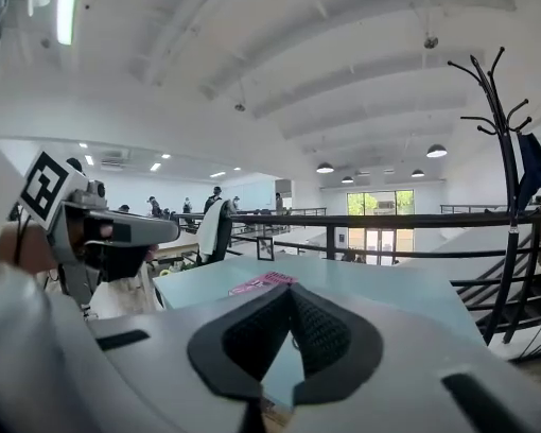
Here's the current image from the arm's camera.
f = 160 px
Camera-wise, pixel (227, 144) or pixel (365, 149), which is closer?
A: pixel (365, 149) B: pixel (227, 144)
B: pixel (227, 144)
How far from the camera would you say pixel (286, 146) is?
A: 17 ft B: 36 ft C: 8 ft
A: 17 ft
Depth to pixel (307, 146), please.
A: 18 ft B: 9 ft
A: 18 ft
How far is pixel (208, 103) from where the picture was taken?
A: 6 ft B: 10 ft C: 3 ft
B: 10 ft
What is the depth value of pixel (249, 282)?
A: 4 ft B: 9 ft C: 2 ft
C: 2 ft
